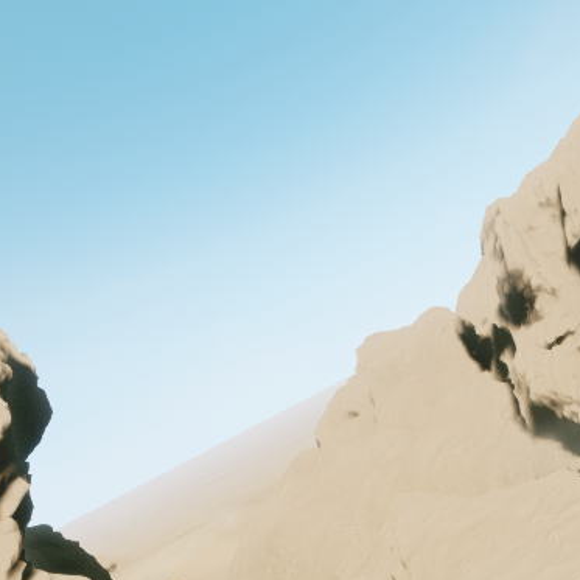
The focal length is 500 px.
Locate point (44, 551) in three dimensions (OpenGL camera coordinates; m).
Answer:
(-25.17, -27.06, -60.66)

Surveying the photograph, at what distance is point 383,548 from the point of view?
55.6m

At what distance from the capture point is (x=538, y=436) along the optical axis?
68108 millimetres

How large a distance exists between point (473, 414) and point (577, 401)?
68.3ft

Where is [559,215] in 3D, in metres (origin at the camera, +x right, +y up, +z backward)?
(36.65, 10.17, -62.21)

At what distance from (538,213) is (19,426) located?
198ft

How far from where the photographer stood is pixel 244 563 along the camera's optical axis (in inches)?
3169

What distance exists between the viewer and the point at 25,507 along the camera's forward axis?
34.1 m

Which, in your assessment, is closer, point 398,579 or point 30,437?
point 30,437

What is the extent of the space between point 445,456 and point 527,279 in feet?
94.6

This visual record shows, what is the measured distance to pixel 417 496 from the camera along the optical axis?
5611 centimetres

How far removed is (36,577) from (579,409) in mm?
56726

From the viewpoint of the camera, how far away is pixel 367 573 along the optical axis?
7182cm

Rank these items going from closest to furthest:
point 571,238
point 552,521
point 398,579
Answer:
point 552,521
point 398,579
point 571,238

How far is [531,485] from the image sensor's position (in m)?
54.1

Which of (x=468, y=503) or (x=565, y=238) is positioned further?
(x=565, y=238)

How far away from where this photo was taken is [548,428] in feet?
219

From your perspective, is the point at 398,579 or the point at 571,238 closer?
the point at 398,579

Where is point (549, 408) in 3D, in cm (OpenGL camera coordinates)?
(3459, -1543, -6346)

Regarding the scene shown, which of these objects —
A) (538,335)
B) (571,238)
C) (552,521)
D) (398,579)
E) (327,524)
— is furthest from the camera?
(327,524)

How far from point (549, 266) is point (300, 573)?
184ft

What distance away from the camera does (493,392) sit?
77.9 m

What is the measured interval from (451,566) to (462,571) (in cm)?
115
